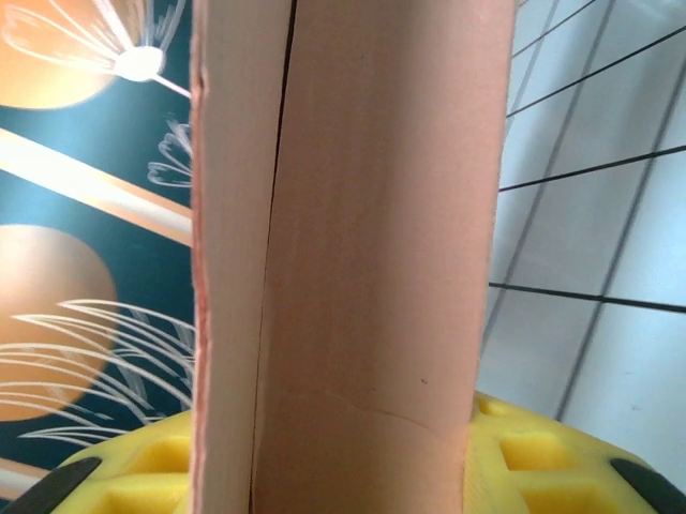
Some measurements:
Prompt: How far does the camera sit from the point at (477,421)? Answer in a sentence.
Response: The point at (477,421) appears at a camera distance of 7.4 centimeters.

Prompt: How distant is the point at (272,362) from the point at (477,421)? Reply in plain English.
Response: Straight-line distance, the point at (477,421) to the point at (272,362): 3.7 centimeters.

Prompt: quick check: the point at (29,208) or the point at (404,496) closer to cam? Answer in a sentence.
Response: Between the point at (404,496) and the point at (29,208), the nearer to the camera turns out to be the point at (404,496).

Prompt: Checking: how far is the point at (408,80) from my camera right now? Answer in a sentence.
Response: The camera is separated from the point at (408,80) by 7.2 centimeters.

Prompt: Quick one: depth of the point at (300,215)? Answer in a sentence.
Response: From where the picture was taken, the point at (300,215) is about 7.0 centimeters away.

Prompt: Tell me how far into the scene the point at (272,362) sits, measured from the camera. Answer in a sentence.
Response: Judging by eye, the point at (272,362) is 6.9 centimeters from the camera.

